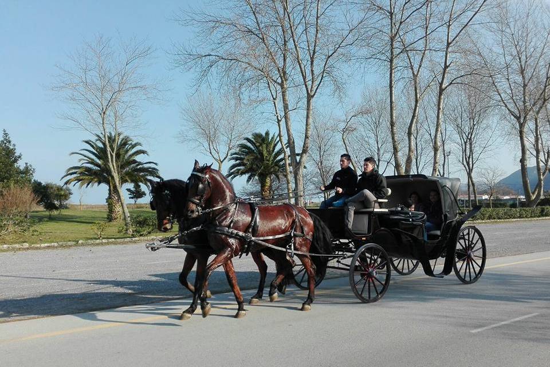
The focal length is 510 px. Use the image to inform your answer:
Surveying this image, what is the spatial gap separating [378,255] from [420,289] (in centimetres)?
140

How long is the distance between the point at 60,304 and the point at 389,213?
586 centimetres

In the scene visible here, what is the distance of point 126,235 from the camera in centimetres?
2347

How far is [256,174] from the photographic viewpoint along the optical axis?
41969 millimetres

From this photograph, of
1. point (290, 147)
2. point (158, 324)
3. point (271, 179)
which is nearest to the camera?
point (158, 324)

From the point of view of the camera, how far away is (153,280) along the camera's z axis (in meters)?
11.0

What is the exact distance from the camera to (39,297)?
29.7 feet

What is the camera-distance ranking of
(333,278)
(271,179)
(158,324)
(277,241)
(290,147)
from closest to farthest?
(158,324), (277,241), (333,278), (290,147), (271,179)

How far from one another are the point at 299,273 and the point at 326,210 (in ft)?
6.33

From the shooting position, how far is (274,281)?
331 inches

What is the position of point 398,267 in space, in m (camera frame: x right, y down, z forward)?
(3.14, 2.14, 13.08)

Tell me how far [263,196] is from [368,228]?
2.53 meters

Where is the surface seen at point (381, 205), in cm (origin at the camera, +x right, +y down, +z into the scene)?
(193, 40, 930)

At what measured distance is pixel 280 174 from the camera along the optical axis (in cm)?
4300

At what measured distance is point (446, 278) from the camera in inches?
433

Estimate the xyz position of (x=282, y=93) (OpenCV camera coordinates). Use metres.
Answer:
(0.34, -3.88, 22.25)

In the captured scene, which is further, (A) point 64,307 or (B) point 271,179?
(B) point 271,179

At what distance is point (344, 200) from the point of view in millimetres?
9188

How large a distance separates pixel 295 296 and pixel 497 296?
137 inches

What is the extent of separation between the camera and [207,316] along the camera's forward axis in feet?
24.1

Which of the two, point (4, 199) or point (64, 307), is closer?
point (64, 307)

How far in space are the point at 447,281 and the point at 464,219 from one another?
5.20 feet

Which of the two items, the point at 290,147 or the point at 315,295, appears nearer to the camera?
the point at 315,295
